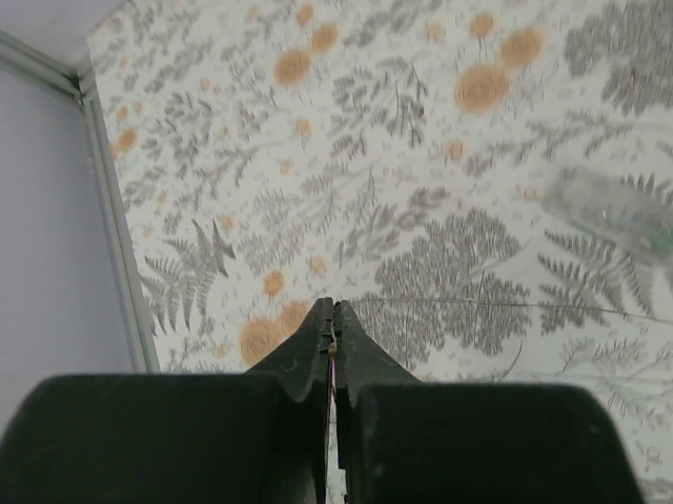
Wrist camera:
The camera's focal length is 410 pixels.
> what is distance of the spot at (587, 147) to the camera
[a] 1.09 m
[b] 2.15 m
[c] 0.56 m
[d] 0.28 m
d
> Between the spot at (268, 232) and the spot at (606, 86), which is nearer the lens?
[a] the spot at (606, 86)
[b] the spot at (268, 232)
a
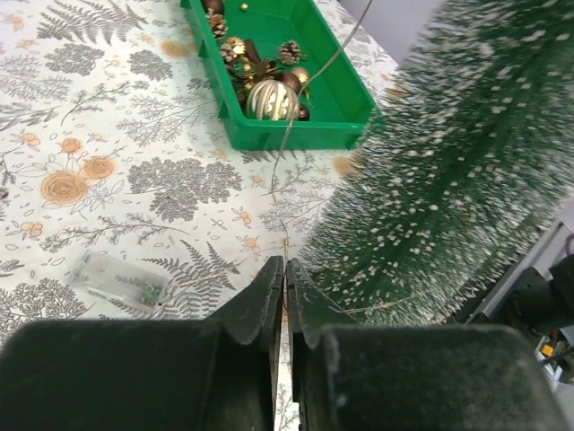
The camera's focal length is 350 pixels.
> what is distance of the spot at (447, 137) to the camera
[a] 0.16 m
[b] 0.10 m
a
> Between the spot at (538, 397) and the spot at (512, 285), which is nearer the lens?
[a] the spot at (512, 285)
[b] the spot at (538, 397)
b
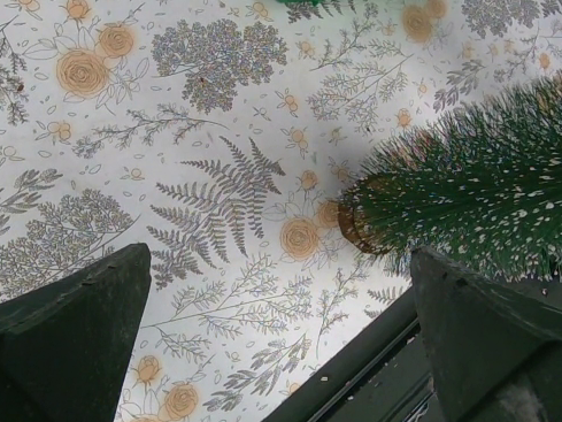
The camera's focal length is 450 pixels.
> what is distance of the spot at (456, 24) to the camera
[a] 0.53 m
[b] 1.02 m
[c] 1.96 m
a
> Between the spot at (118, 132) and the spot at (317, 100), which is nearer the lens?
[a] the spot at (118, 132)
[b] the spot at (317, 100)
a
